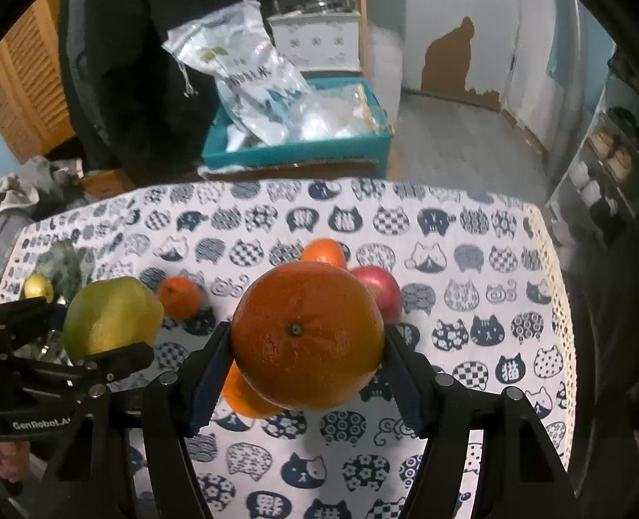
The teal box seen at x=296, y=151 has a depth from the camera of 0.428 m.
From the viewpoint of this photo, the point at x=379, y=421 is 0.198 m away.
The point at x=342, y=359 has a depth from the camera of 0.089 m.
